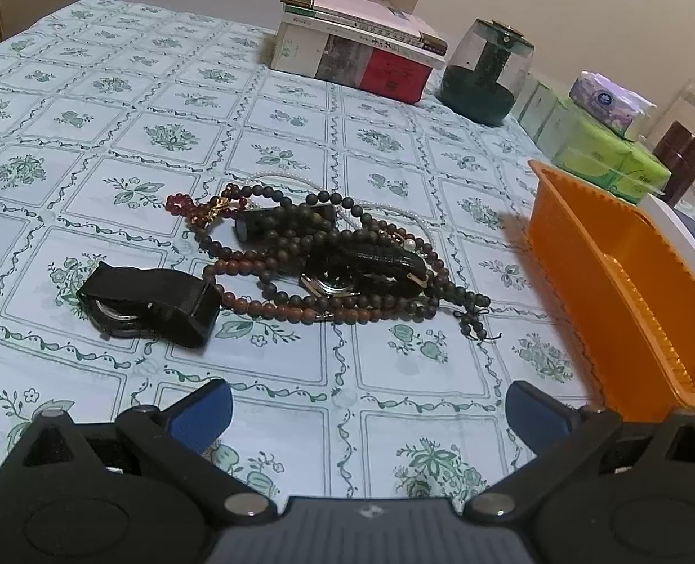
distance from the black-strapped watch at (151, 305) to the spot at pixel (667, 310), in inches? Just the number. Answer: 18.3
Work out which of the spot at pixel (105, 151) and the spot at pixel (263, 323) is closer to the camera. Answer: spot at pixel (263, 323)
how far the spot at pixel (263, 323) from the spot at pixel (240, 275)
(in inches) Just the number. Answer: 1.4
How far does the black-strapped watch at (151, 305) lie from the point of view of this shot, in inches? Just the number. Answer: 7.2
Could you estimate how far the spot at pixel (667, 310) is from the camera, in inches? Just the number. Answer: 13.8
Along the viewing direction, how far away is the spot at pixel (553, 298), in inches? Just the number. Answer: 13.0
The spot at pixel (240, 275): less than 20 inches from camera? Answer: yes
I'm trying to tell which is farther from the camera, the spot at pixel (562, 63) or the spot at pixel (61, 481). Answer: spot at pixel (562, 63)
